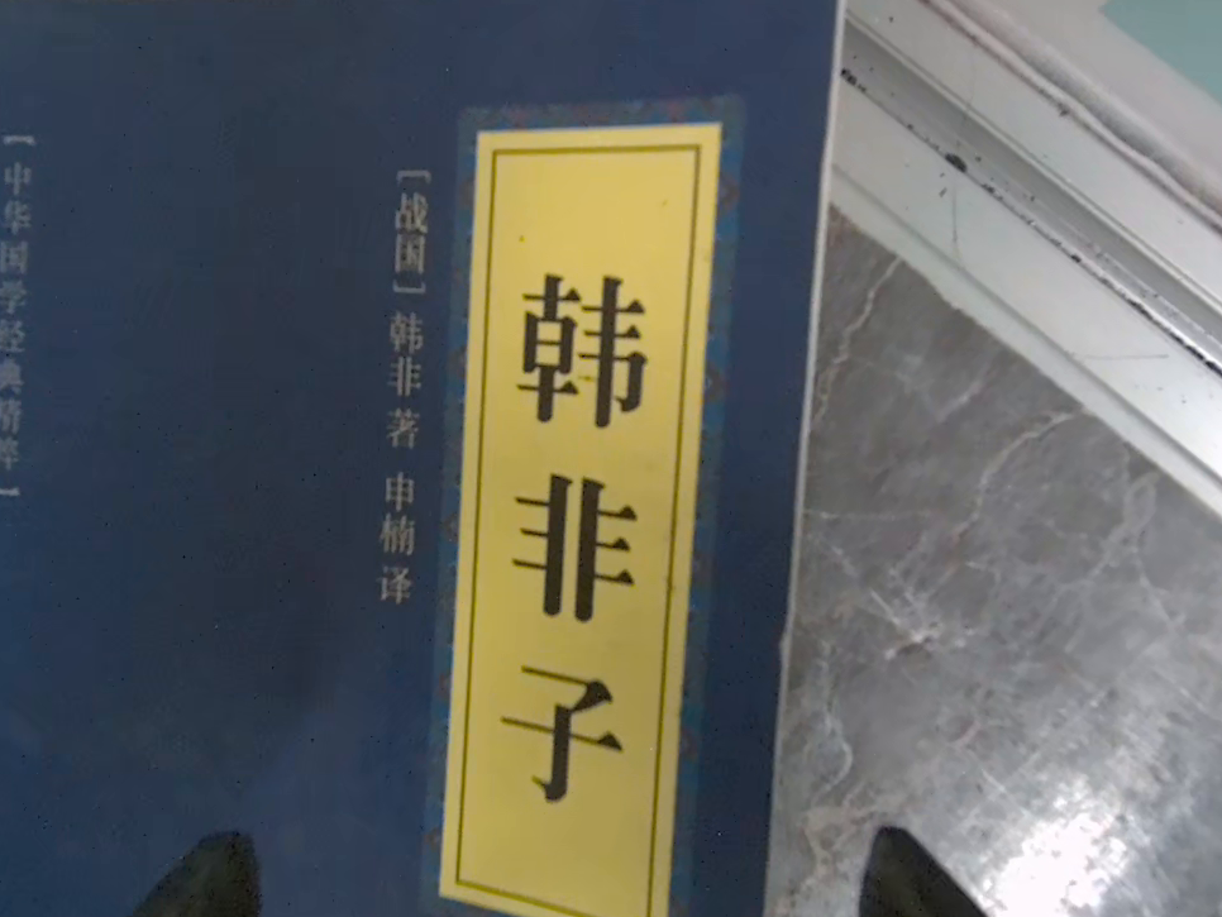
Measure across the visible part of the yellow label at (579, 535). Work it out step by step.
Actual span ≈ 3.0 cm
Endpoints: (459, 528), (692, 543)
Span in the image = √((692 − 459)² + (543 − 528)²) = 233 px
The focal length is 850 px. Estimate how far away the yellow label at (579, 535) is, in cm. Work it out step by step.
Distance from the camera = focal length × actual span / span in the image = 850 × 3.0 / 233 = 10.9 cm
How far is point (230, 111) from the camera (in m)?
0.115
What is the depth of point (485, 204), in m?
0.106
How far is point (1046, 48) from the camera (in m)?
0.142
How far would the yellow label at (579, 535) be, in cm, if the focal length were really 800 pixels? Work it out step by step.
Distance from the camera = focal length × actual span / span in the image = 800 × 3.0 / 233 = 10.3 cm
